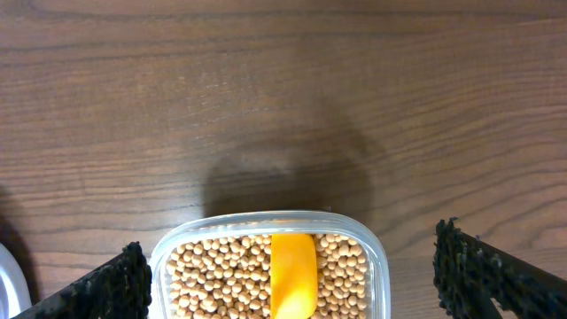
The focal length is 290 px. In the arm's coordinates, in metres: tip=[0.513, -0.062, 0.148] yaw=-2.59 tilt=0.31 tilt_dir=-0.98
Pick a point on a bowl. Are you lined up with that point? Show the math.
Bowl: pixel (280, 221)
Where the gripper would land: (283, 178)
Gap right in the image ≈ -0.001 m
Gap up in the image ≈ -0.015 m
Image right, in the arm's axes = (cos(yaw), sin(yaw)) = (cos(-2.59), sin(-2.59)) = (-0.852, -0.524)
Image up, in the arm's axes = (-sin(yaw), cos(yaw)) = (0.524, -0.852)
Move = gap right × image right + gap up × image up = -0.001 × (-0.852, -0.524) + (-0.015) × (0.524, -0.852) = (-0.007, 0.013) m
Goal = tip + move = (0.513, -0.062) + (-0.007, 0.013) = (0.506, -0.049) m
Length of the move = √((-0.007)² + 0.013²) = 0.015 m
Lined up (within 0.02 m)? 0.015 < 0.02, so yes
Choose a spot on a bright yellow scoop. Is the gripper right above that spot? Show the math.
Bright yellow scoop: pixel (294, 258)
Where the gripper would land: (283, 178)
Gap right in the image ≈ 0.008 m
Gap up in the image ≈ -0.041 m
Image right, in the arm's axes = (cos(yaw), sin(yaw)) = (cos(-2.59), sin(-2.59)) = (-0.852, -0.524)
Image up, in the arm's axes = (-sin(yaw), cos(yaw)) = (0.524, -0.852)
Move = gap right × image right + gap up × image up = 0.008 × (-0.852, -0.524) + (-0.041) × (0.524, -0.852) = (-0.028, 0.031) m
Goal = tip + move = (0.513, -0.062) + (-0.028, 0.031) = (0.485, -0.031) m
Length of the move = √((-0.028)² + 0.031²) = 0.042 m
Lined up (within 0.02 m)? 0.042 ≥ 0.02, so no
